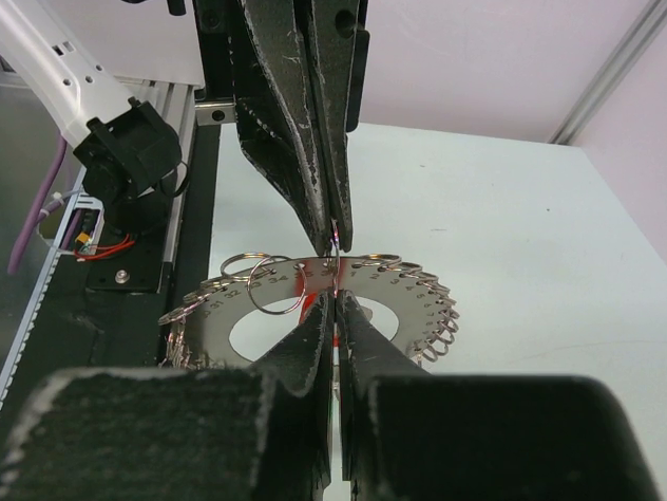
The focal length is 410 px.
[request] Tell me the distance between the camera and point [49, 200].
[reply] 493 mm
[request] What's the range from the camera to point [481, 53]?
[reply] 723 mm
[request] Any idea how far point [602, 28] is from point [576, 161]?
[reply] 230 mm
[request] What is the depth value of point [639, 39]?
[reply] 689 mm
[request] how much deeper in the frame is point [25, 199] than point [222, 44]
[reply] 301 mm
